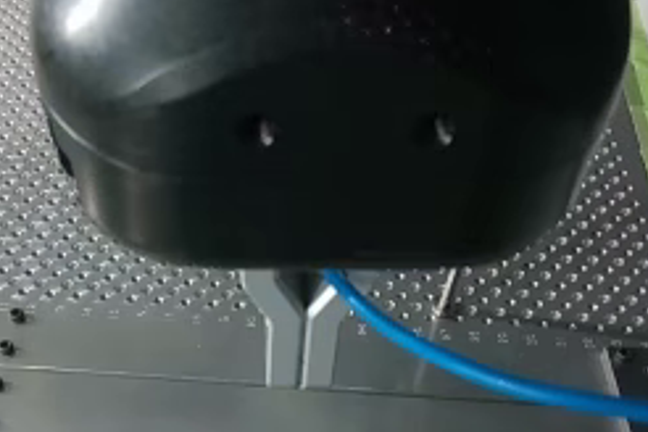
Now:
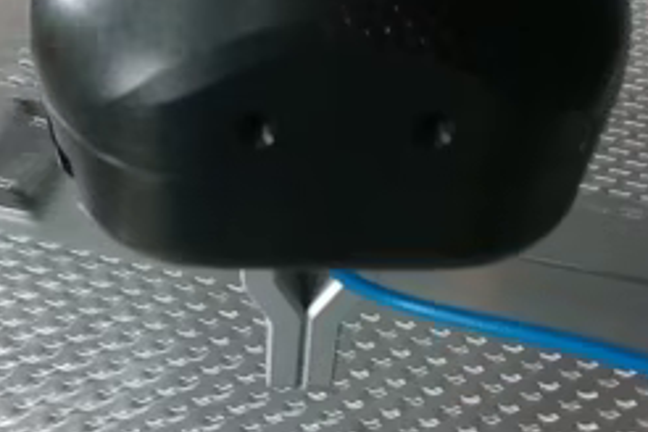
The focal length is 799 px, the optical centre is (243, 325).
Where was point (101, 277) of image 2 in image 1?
out of view
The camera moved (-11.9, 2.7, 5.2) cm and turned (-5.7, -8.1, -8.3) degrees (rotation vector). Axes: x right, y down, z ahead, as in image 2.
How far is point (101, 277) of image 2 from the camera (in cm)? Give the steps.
Same point in image 1: out of view, so can't triangulate
Estimated depth ~ 47.9 cm
